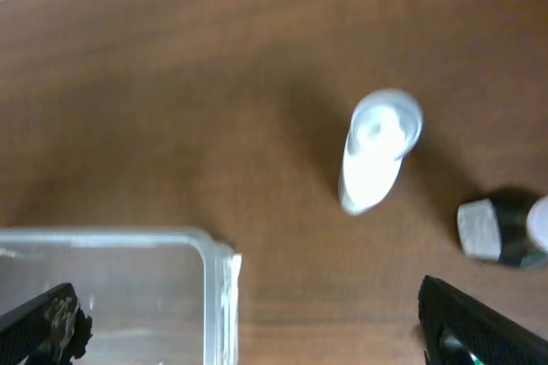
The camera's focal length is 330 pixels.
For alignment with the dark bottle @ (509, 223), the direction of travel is right.
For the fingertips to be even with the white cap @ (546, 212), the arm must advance 7 centimeters.
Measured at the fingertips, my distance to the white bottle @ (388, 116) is 11 centimeters.
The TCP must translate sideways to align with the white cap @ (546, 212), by 15 centimeters right.
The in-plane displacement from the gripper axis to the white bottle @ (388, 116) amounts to 7 centimeters right and 4 centimeters up.
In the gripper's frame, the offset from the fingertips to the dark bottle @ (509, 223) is 16 centimeters right, 3 centimeters down and 9 centimeters forward.
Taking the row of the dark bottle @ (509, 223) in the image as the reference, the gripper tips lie below it.
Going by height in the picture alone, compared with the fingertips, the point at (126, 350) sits lower.
